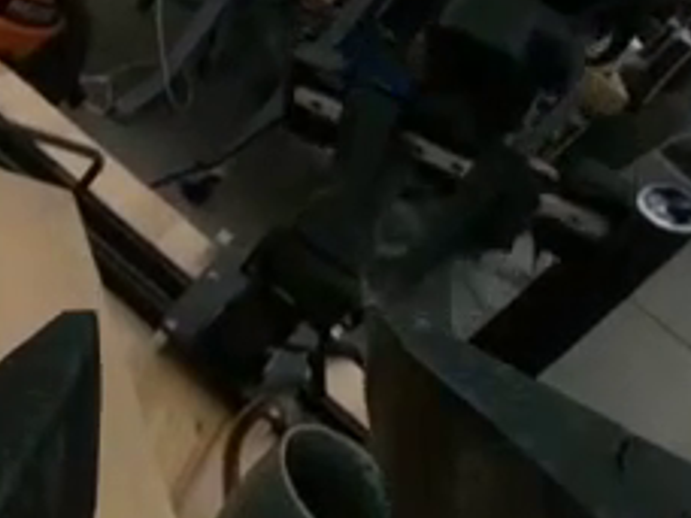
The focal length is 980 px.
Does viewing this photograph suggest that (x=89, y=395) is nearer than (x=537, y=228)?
Yes

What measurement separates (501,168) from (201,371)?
0.393 meters

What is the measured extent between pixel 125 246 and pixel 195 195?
6.981 ft

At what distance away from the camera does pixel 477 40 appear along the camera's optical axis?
467mm

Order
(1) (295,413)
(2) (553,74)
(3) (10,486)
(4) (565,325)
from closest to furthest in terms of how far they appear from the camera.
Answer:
(3) (10,486) → (2) (553,74) → (1) (295,413) → (4) (565,325)

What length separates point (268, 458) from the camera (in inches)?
24.12

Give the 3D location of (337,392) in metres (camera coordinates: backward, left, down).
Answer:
(-0.912, 0.010, 0.119)

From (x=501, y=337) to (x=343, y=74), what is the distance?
1.646 meters

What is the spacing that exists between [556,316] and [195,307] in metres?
1.350

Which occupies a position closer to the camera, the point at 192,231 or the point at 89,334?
the point at 89,334

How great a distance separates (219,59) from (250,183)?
0.662 metres

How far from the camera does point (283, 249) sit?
757 millimetres

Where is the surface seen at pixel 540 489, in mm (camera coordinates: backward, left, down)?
(-73, -13, 16)

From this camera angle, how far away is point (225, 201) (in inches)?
118.56

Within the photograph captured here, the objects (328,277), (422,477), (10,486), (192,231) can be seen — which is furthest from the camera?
(192,231)

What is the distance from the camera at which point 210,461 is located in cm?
73.5

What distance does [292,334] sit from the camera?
0.807 meters

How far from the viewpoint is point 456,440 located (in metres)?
0.085

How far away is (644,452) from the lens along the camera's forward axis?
7.8 cm

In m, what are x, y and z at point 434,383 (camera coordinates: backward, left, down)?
(-0.089, -0.007, 0.011)

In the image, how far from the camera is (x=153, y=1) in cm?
363.0

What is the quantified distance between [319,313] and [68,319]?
2.240 ft

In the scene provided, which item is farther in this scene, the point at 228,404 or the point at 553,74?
the point at 228,404
